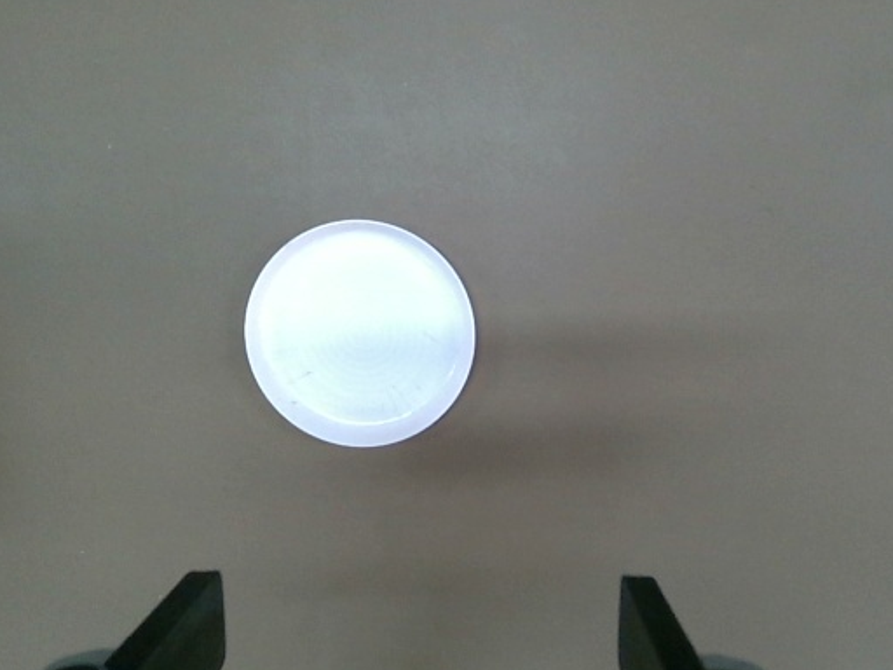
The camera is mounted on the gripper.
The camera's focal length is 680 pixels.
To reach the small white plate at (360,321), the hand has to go left.
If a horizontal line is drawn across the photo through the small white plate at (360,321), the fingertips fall below it.
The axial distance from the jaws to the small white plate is 15.7 inches.
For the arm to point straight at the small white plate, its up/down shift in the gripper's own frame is 1.3 inches up.
